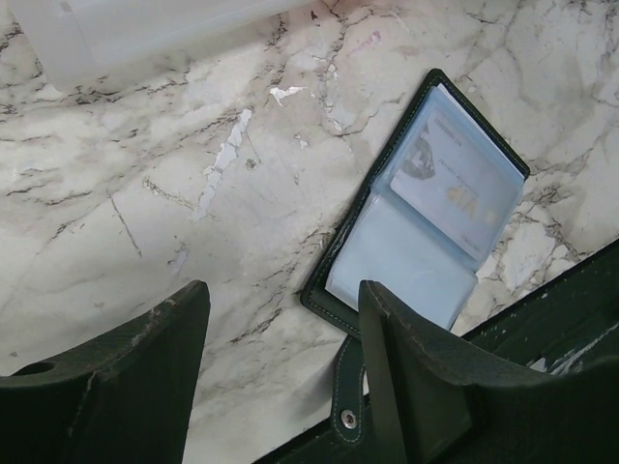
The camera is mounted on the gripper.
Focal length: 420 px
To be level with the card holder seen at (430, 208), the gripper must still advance 3.4 inches.
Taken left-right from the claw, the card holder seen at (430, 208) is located 3.2 inches to the right.
